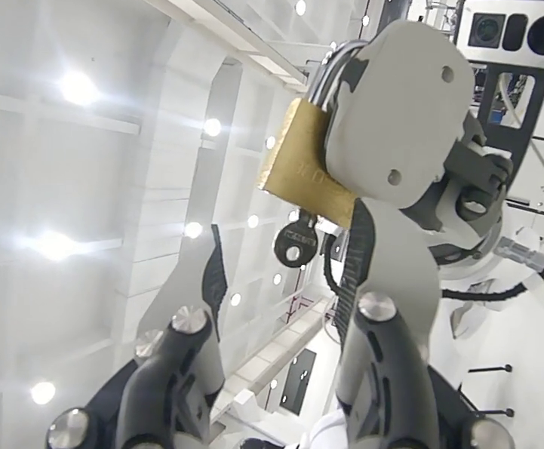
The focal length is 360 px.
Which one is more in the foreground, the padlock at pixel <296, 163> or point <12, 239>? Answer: The padlock at pixel <296, 163>
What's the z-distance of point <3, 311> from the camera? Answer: About 10.2 feet
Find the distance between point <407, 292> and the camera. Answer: About 0.3 feet
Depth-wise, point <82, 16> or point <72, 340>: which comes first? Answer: Point <82, 16>
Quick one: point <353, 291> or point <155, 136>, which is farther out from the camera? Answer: Point <155, 136>
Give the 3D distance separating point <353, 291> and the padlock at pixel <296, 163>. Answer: About 0.2 feet
